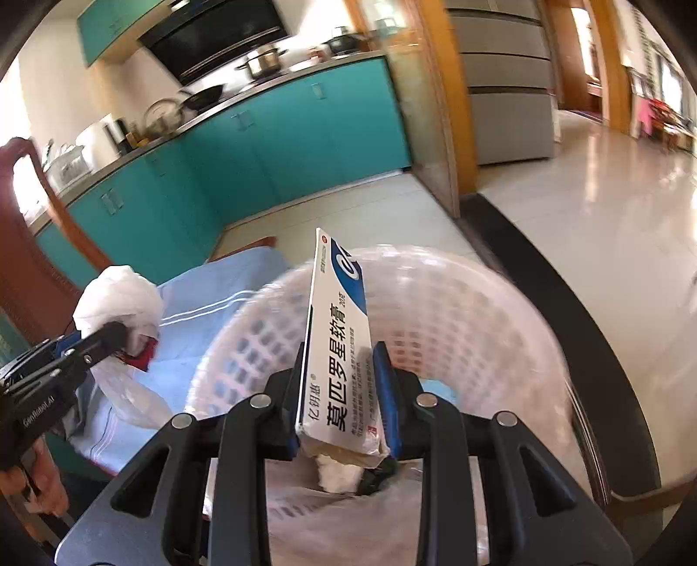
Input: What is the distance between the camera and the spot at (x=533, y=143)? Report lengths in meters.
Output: 1.213
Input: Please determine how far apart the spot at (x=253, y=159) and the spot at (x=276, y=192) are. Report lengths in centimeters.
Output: 26.4
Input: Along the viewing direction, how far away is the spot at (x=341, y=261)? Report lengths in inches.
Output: 6.2
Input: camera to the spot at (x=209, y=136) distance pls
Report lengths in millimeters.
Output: 1251
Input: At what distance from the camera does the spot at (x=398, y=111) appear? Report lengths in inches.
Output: 50.2
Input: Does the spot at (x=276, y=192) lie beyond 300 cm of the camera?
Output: no
